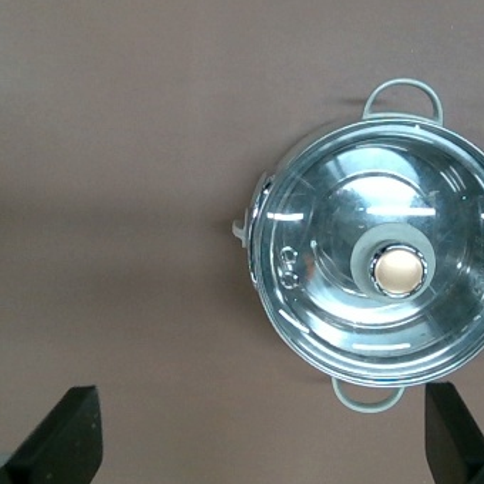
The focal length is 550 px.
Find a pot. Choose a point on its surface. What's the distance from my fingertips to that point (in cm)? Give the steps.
Where the fingertips would meet: at (263, 393), depth ~ 16.4 cm
Pot: at (383, 237), depth ~ 45.8 cm
Ahead = object depth - fingertip depth = 45.8 - 16.4 = 29.4 cm
Right of the fingertips ~ 8.1 cm
Down from the fingertips ~ -2.3 cm
Straight-line distance = sqrt(ahead**2 + right**2 + down**2) = sqrt(29.4**2 + 8.1**2 + (-2.3)**2) = 30.6 cm
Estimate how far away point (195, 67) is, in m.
0.60
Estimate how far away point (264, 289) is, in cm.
50.2
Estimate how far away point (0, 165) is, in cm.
61.1
